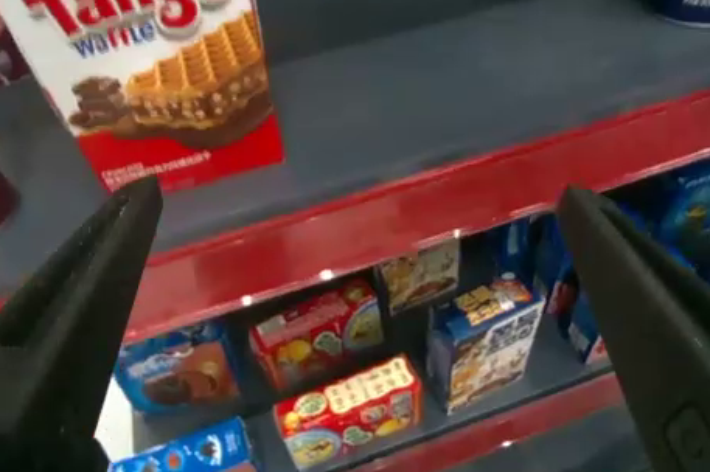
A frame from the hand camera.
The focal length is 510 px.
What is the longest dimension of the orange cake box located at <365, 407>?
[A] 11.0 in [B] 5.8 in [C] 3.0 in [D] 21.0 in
[B]
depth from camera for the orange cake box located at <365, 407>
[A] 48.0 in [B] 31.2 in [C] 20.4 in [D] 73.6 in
[C]
